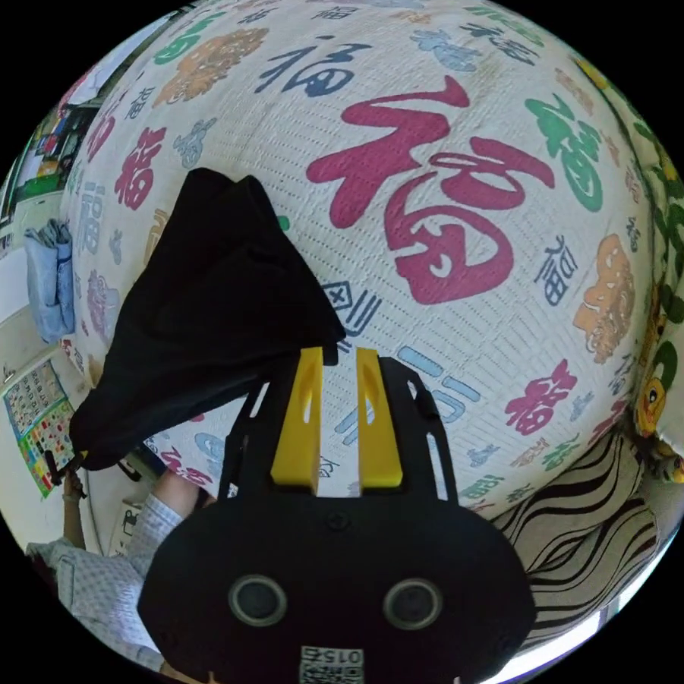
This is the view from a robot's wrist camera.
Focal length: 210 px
Find any pants and give the pixel. Return JSON.
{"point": [212, 311]}
So how far away from us is the spot at pixel 267,215 in this picture in cm? Round it. Return JSON.
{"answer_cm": 13}
